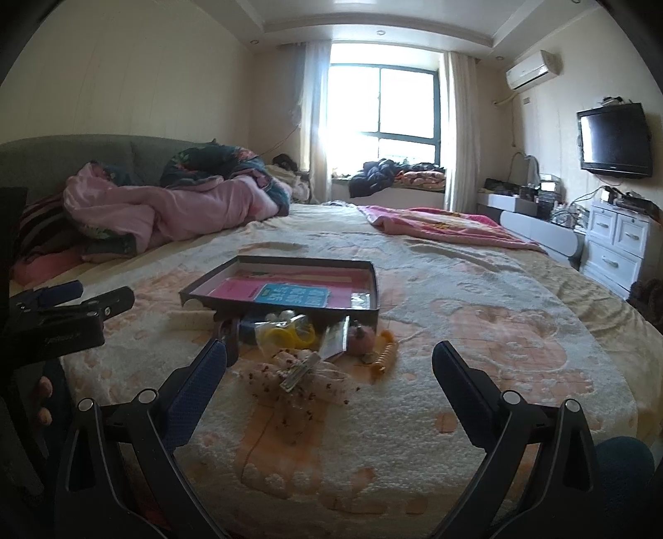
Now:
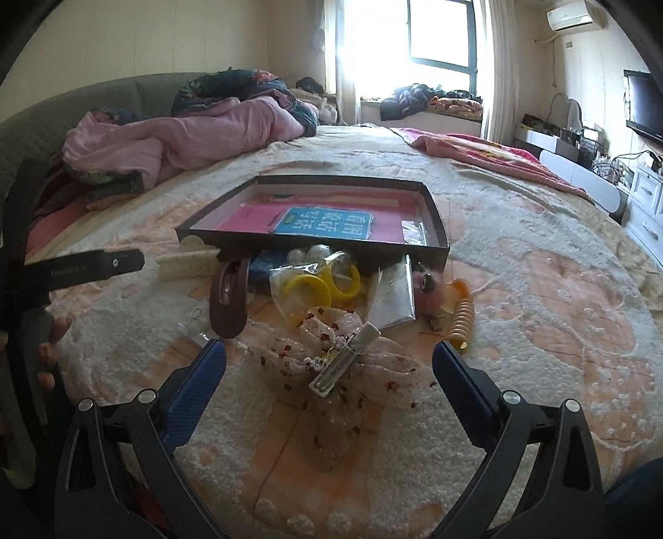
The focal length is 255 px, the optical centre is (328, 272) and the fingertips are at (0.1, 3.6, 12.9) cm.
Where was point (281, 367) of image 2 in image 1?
[263, 379]
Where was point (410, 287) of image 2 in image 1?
[345, 335]
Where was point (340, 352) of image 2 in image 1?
[298, 367]
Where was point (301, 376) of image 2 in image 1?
[274, 382]
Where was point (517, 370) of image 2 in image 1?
[428, 386]
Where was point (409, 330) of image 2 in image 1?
[347, 363]
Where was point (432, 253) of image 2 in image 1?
[366, 313]
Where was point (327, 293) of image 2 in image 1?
[292, 341]
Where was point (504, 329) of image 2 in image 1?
[422, 361]
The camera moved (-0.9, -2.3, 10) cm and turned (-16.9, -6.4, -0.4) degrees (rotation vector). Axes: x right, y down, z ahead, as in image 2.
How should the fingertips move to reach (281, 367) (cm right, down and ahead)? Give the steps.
In image 1: (263, 379)
Lens distortion: too large to triangulate
Estimated depth ≈ 13.1 cm
Right of the camera ≈ -2.6 cm
Down from the camera ≈ 5.2 cm
From the fingertips = (right, down, depth) - fingertips = (-2.6, 5.2, 13.1) - (0.1, 3.6, 12.9) = (-2.7, 1.6, 0.2) cm
Between the fingers? maybe
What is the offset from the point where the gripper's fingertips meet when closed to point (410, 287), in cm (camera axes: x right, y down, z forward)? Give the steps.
In image 1: (345, 335)
Lens distortion: too large to triangulate
Estimated depth ≈ 16.8 cm
Right of the camera ≈ 5.6 cm
Down from the camera ≈ 1.0 cm
From the fingertips = (right, down, depth) - fingertips = (5.6, 1.0, 16.8) - (0.1, 3.6, 12.9) = (5.5, -2.6, 3.9) cm
Between the fingers? no
